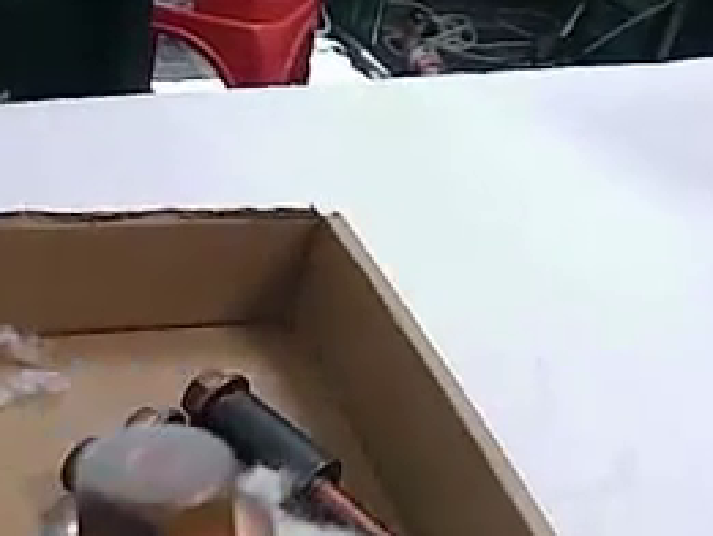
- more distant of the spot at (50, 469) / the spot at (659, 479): The spot at (659, 479)
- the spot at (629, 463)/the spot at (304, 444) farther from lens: The spot at (629, 463)
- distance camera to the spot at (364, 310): 34.7 centimeters
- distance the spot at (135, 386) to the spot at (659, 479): 15.4 centimeters
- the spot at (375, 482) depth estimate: 33.6 centimeters
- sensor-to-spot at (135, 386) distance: 34.5 centimeters
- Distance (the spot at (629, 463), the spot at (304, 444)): 10.9 centimeters
